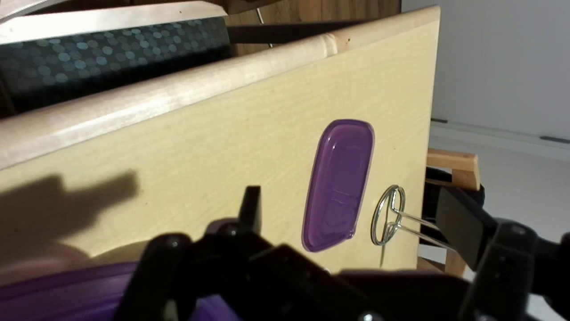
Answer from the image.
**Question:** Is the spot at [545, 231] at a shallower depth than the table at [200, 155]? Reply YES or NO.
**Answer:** NO.

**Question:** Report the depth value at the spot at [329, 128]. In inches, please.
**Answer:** 18.6

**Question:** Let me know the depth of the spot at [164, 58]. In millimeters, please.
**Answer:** 638

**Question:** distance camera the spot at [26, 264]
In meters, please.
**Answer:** 0.239

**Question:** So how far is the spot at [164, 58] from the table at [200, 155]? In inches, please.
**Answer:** 15.7

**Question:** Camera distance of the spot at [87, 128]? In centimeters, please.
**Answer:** 24.9

